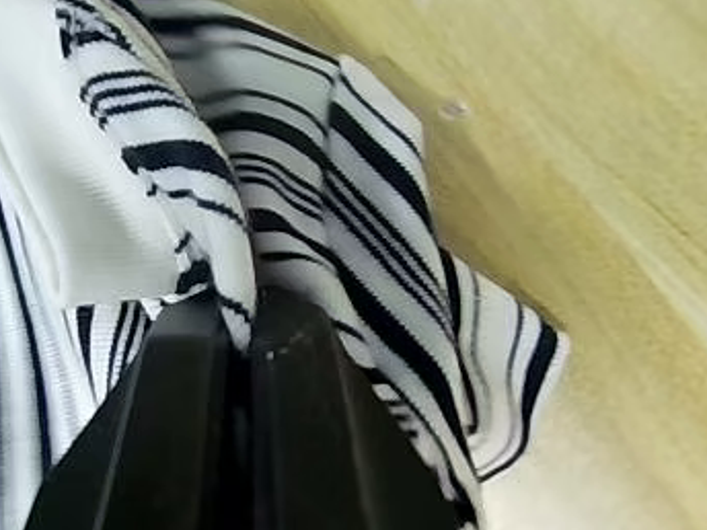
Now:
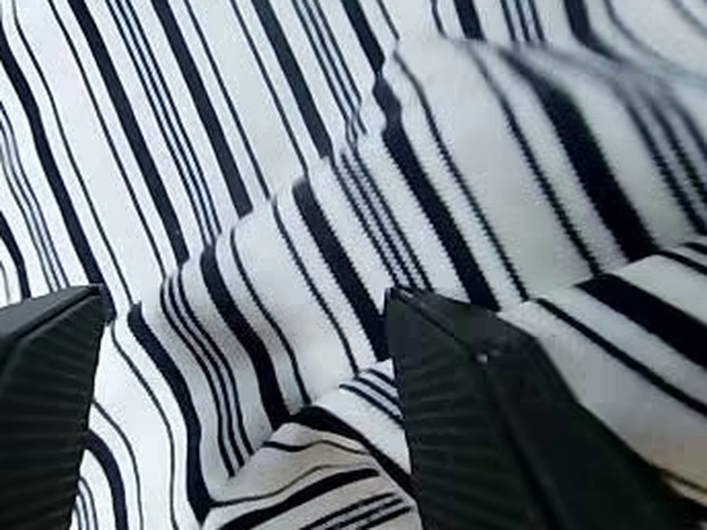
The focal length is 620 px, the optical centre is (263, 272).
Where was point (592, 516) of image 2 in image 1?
on the gripper
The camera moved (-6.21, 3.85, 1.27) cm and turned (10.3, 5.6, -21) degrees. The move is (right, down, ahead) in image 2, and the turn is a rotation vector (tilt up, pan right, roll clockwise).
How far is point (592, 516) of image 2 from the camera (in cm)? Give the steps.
In image 1: it moves with the camera, so can't triangulate
Estimated depth ≈ 5.3 cm
